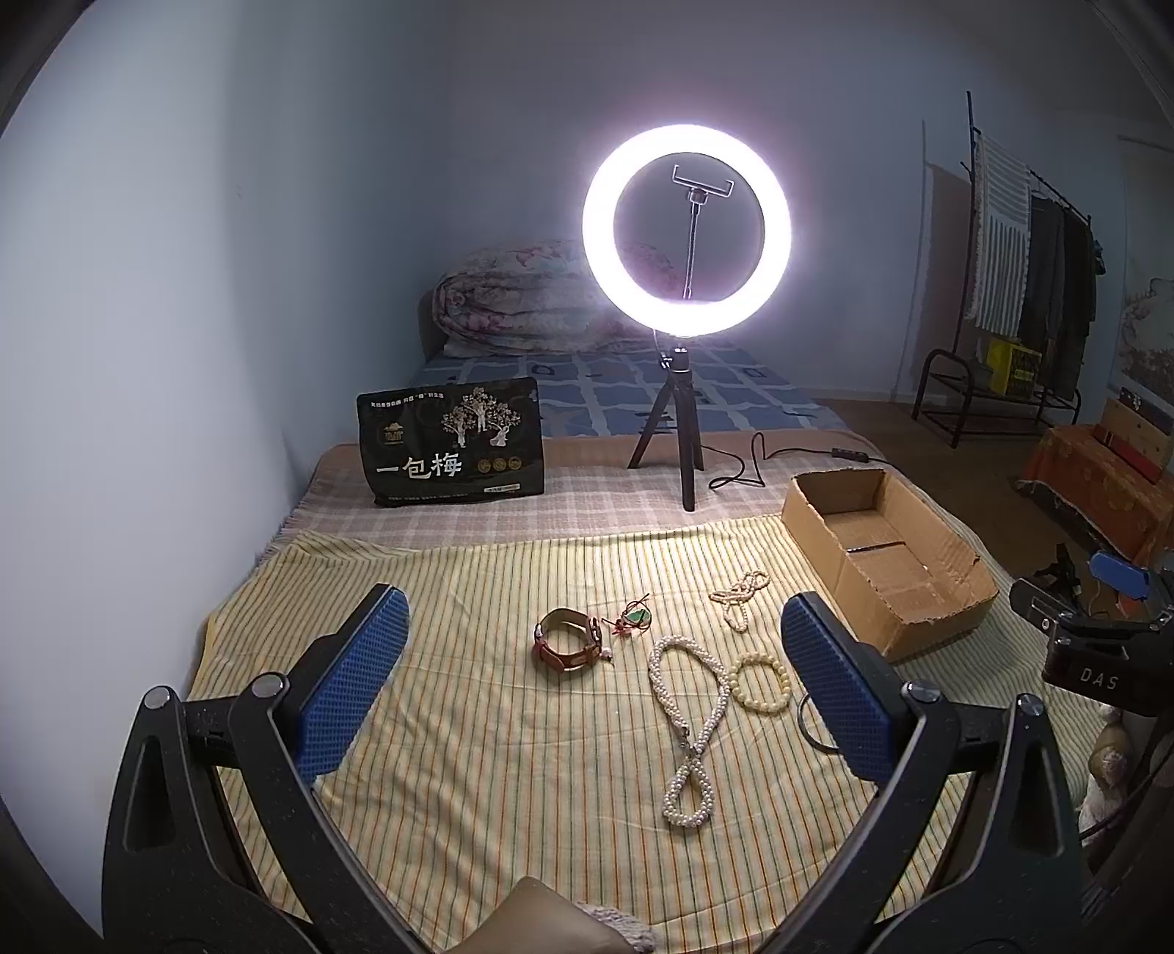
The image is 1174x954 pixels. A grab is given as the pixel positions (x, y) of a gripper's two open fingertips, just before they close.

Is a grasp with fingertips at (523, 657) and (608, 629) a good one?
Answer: Yes

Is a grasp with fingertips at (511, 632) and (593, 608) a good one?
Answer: No

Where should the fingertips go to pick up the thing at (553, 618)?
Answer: [[523, 643], [613, 641]]

